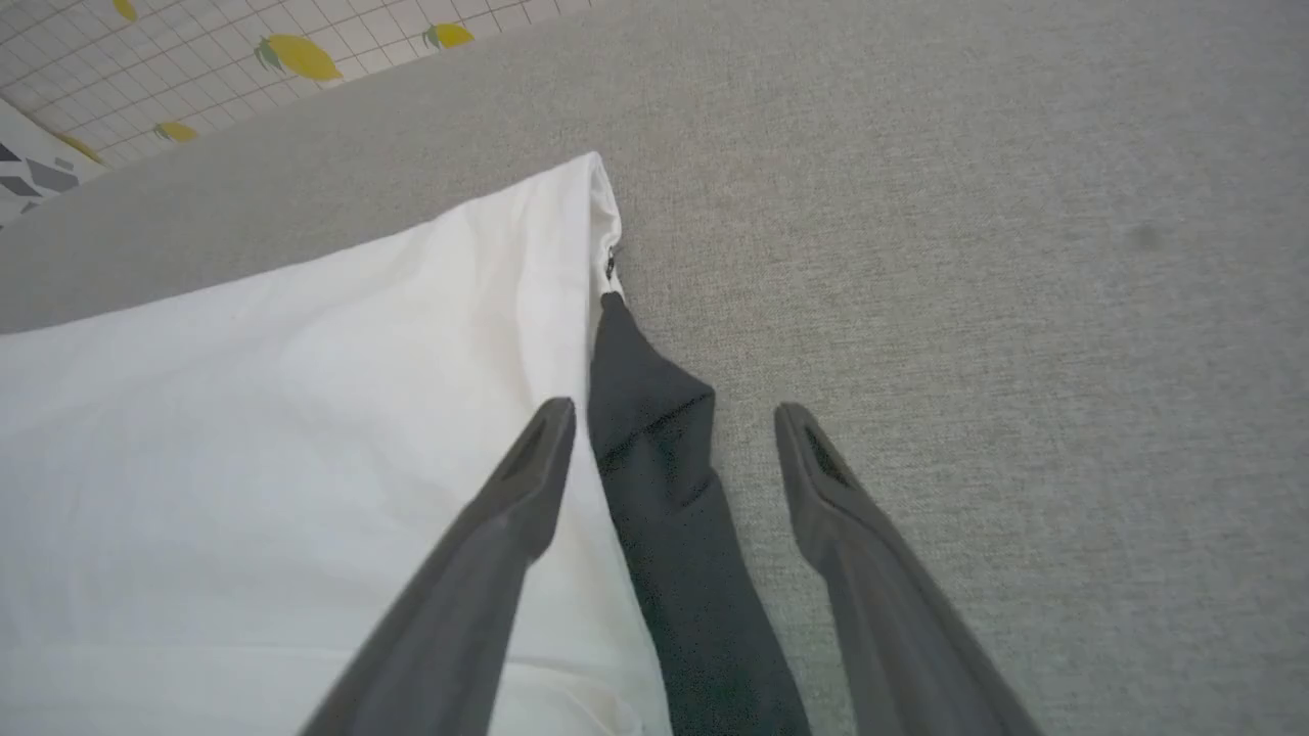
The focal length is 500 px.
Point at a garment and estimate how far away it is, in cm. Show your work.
Position in the image: (670, 397)
Opposite edges: (619, 538), (727, 507)
Span in the image = √((727 - 619)² + (538 - 507)²) = 112 px
Actual span ≈ 3.2 cm
Depth = focal length · actual span / span in the image = 500 · 3.2 / 112 = 14.3 cm
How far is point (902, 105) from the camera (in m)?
0.182
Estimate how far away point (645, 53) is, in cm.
24.1
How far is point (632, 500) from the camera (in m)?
0.147
